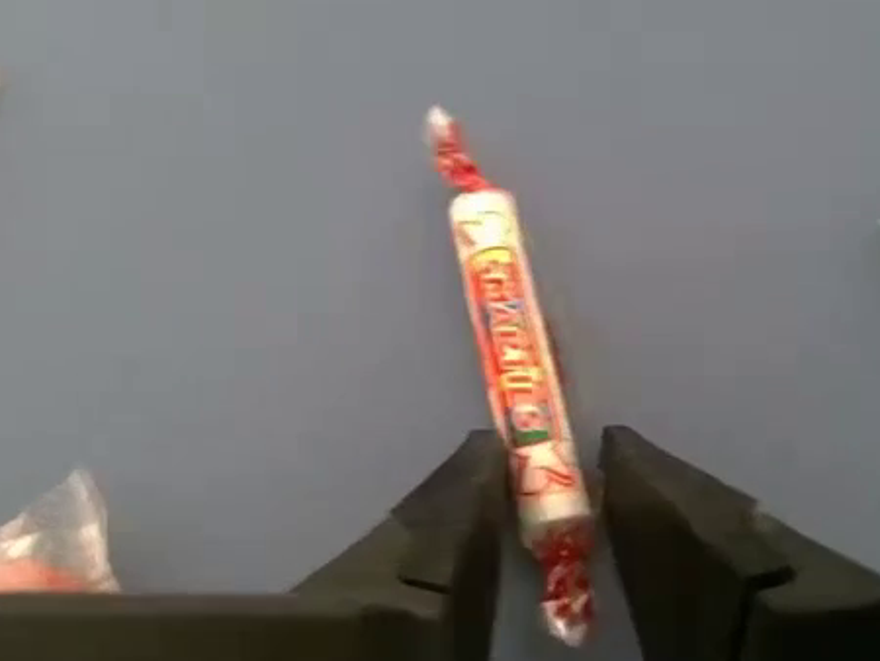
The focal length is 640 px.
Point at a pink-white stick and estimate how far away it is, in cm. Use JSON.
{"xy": [505, 352], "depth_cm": 10.5}
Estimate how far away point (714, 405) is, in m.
0.11
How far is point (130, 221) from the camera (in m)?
0.13
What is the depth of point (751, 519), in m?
0.07
